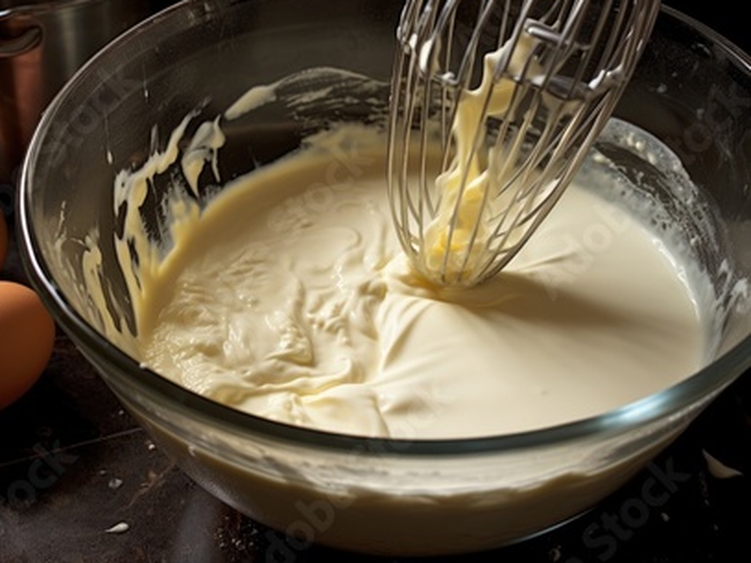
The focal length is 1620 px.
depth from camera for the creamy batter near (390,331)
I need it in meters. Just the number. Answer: 0.573
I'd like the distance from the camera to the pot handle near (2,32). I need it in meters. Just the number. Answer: 0.659
